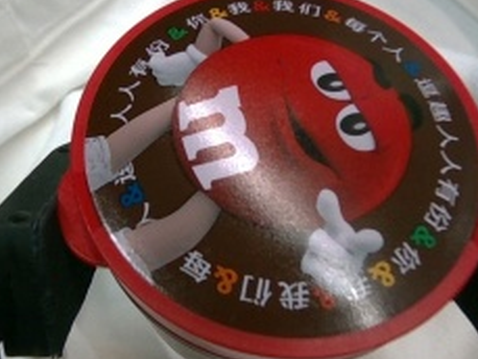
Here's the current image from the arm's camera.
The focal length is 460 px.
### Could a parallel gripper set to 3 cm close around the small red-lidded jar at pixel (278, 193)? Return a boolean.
False

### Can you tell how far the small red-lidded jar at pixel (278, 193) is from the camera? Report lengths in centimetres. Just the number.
7.1

